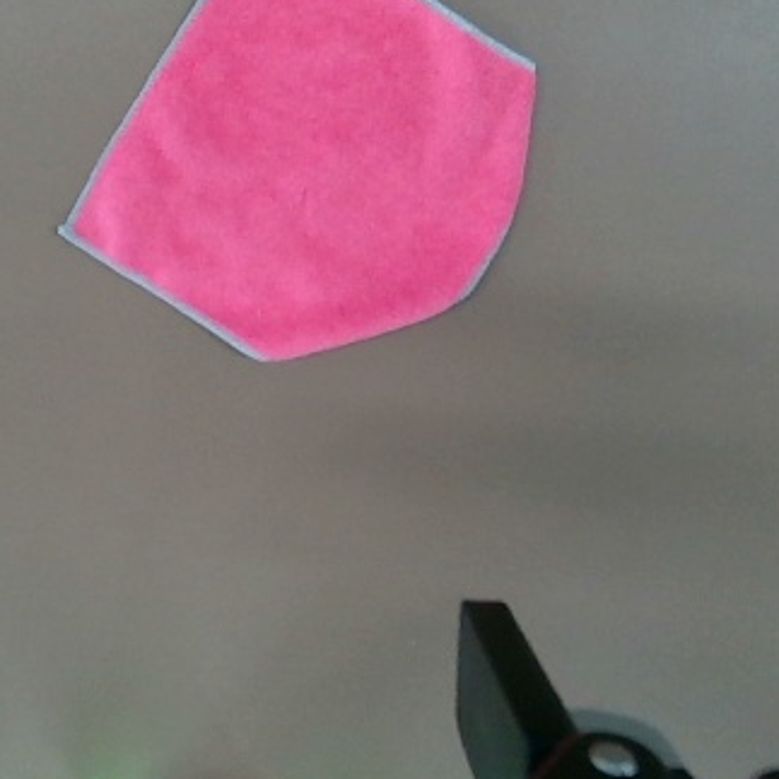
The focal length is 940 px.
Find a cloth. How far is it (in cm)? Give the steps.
Position in the image: (309, 177)
Opposite edges: (161, 62), (483, 267)
Apparent size = sqrt((483 - 161)^2 + (267 - 62)^2) = 382 px
True size ≈ 23.6 cm
Depth = focal length * true size / apparent size = 940 * 23.6 / 382 = 58.1 cm
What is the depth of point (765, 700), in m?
0.67
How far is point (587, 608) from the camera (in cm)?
65.2
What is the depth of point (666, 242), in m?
0.59
